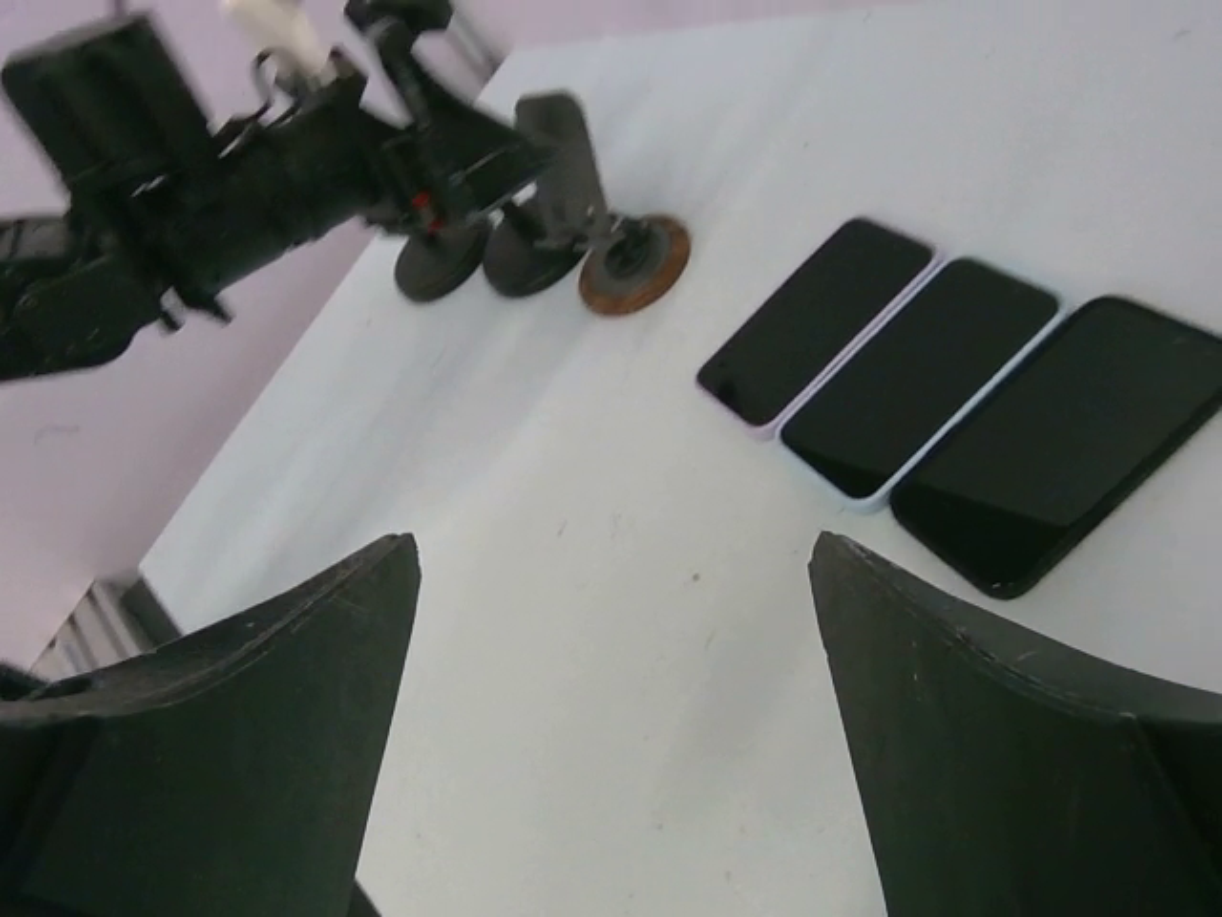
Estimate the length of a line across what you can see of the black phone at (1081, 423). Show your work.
Physical size ≈ 15.1 cm
Endpoints: (943, 558), (1184, 324)
Size in pixels = √((1184 - 943)² + (558 - 324)²) = 336 px
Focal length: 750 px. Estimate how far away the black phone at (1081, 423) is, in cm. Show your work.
Depth = focal length · physical size / size in pixels = 750 · 15.1 / 336 = 33.7 cm
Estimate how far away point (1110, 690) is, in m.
0.072
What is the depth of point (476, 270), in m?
0.683
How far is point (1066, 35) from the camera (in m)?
0.457
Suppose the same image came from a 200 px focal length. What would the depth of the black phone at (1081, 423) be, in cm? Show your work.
Depth = focal length · physical size / size in pixels = 200 · 15.1 / 336 = 9.0 cm
